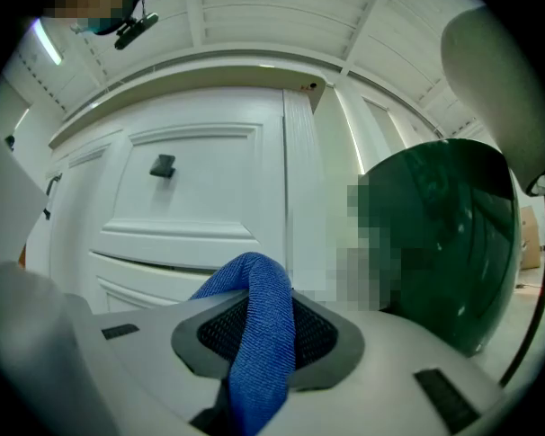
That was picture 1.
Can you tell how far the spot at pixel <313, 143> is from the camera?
0.173 meters

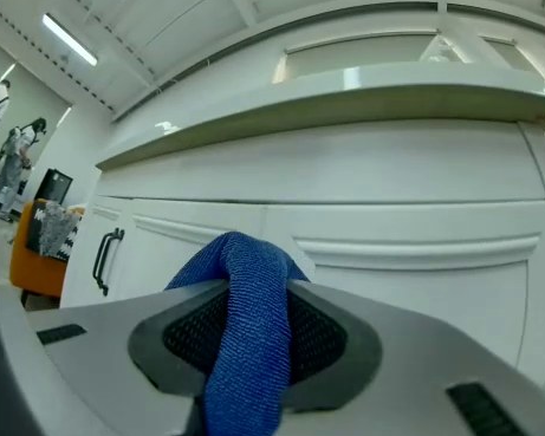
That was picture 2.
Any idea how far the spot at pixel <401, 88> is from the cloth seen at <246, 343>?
0.215 meters

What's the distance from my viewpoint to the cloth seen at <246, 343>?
0.079 meters

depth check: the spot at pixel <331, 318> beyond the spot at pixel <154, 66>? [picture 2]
no

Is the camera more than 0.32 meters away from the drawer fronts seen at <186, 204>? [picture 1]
no

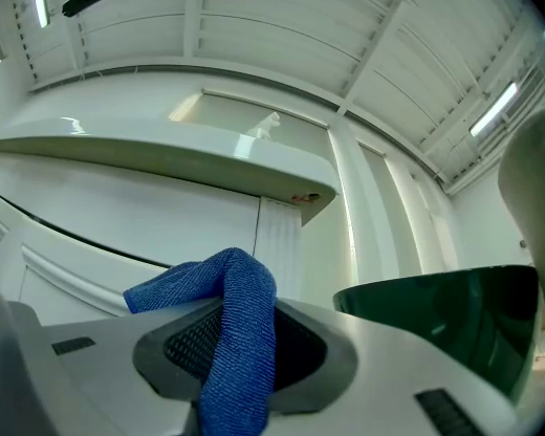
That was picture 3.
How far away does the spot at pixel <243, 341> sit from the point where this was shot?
0.075 meters

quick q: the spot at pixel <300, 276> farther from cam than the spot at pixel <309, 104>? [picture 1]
no

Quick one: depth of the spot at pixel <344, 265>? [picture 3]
0.975 meters

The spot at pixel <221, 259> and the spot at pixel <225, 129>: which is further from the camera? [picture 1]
the spot at pixel <225, 129>

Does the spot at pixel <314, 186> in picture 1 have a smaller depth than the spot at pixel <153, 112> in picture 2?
yes

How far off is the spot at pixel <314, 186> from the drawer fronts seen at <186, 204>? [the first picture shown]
0.151 meters

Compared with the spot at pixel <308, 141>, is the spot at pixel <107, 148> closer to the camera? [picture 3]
yes

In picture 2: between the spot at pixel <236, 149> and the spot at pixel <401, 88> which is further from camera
the spot at pixel <236, 149>

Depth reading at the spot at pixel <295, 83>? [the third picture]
1.415 meters

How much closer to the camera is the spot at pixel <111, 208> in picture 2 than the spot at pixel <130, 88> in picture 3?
0.593 meters

